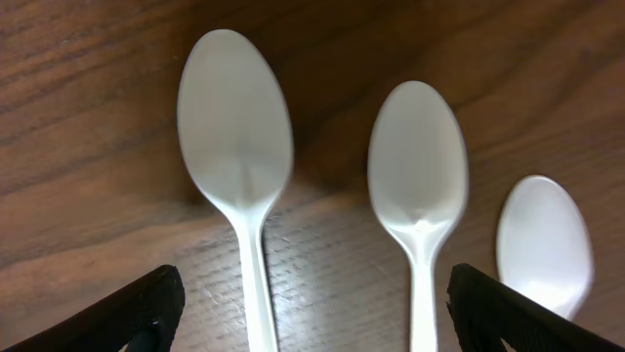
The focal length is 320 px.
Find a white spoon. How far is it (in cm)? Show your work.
Pixel: (417, 153)
Opposite edges: (377, 216), (460, 216)
Span in pixels = 460 − 377 = 83 px
Physical span ≈ 3.3 cm
Distance = focal length × physical span ÷ span in pixels = 320 × 3.3 ÷ 83 = 12.7 cm
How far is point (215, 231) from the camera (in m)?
0.13
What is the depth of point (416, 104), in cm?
11.8
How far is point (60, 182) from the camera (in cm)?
12.0
